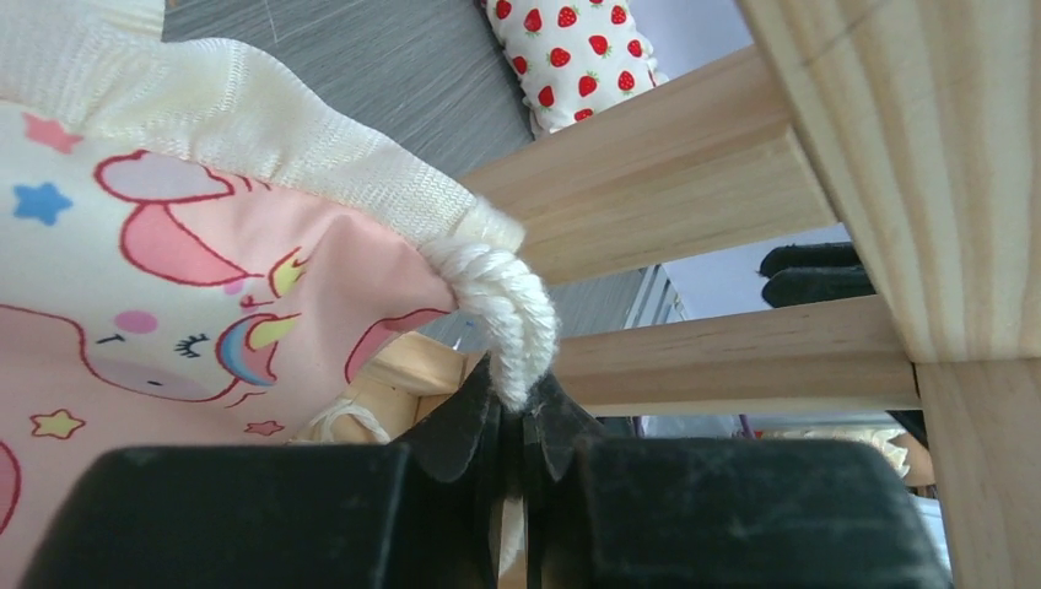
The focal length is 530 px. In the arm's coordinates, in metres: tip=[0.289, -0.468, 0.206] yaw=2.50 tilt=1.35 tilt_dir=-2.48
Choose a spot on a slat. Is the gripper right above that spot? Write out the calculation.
Slat: pixel (678, 178)
Spot straight below the gripper: (356, 394)
Gap right in the picture ≈ -0.046 m, ignoring height (the point only appears right of the landing spot because of the viewpoint)
Gap up in the picture ≈ 0.005 m
Picture right, in the arm's axes = (cos(yaw), sin(yaw)) = (cos(2.50), sin(2.50)) = (-0.801, 0.598)
Picture up, in the arm's axes = (-sin(yaw), cos(yaw)) = (-0.598, -0.801)
Move = gap right × picture right + gap up × picture up = -0.046 × (-0.801, 0.598) + 0.005 × (-0.598, -0.801) = (0.034, -0.032) m
New position = tip + move = (0.289, -0.468) + (0.034, -0.032) = (0.323, -0.500) m
Distance to move = √(0.034² + (-0.032)²) = 0.047 m
Lined up (within 0.02 m)? 0.047 ≥ 0.02, so no
